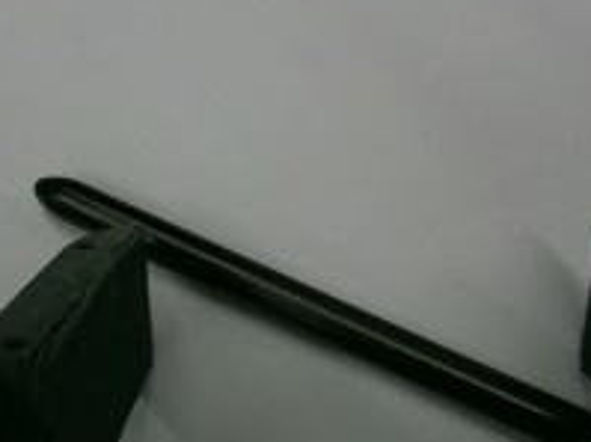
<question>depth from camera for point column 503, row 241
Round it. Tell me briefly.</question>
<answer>The distance from the camera to point column 503, row 241 is 11 cm.</answer>
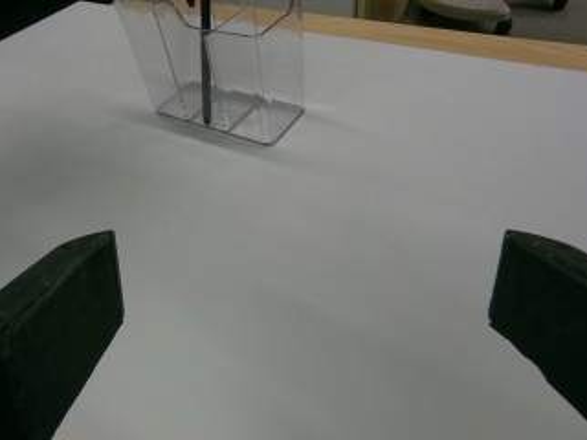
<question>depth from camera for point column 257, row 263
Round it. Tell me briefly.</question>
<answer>The distance from the camera to point column 257, row 263 is 23 cm.</answer>
